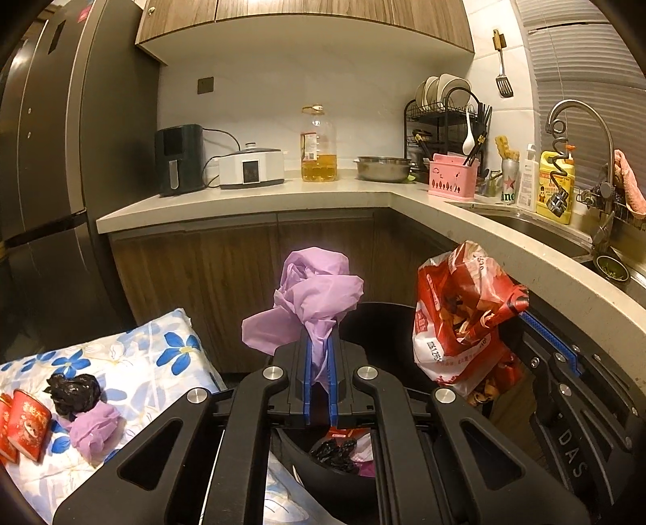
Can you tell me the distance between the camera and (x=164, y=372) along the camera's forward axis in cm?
28.3

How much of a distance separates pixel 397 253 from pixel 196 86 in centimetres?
123.8

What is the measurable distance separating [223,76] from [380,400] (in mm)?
1393

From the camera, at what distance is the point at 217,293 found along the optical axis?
2.524 feet

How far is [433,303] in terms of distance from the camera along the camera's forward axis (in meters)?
0.13

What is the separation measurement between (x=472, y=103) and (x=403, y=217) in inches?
29.24

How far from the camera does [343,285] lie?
11.3cm

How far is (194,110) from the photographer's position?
37.70 inches

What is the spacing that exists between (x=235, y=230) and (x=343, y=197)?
0.33 meters

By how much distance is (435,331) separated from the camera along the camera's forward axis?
0.13 m

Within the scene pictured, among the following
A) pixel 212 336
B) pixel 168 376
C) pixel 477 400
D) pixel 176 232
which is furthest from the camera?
pixel 212 336

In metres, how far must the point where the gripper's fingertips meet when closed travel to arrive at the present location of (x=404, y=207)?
0.57

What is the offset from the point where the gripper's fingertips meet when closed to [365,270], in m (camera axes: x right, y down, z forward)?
(0.146, -0.015, 0.696)

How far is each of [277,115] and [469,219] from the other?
1.04 metres

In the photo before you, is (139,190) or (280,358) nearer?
(280,358)

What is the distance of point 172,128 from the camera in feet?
2.60

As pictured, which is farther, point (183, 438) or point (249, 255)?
point (249, 255)

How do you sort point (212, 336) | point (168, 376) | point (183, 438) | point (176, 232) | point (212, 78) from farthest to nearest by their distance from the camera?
point (212, 78) → point (212, 336) → point (176, 232) → point (168, 376) → point (183, 438)

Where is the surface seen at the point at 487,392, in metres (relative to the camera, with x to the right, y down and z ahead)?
(0.106, 0.082, 0.117)

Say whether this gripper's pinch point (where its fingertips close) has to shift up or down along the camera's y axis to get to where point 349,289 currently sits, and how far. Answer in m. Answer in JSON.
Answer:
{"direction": "up", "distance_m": 0.023}

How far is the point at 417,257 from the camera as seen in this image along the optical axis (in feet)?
2.07

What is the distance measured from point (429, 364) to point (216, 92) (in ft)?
4.45

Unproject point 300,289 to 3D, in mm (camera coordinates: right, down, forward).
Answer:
(-10, 11, 112)

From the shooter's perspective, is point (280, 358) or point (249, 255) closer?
point (280, 358)

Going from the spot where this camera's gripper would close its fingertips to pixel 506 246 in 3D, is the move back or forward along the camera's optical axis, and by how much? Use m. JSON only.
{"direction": "forward", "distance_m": 0.161}

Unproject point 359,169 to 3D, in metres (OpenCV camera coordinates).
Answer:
(0.176, -0.436, 1.077)

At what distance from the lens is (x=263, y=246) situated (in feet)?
2.41
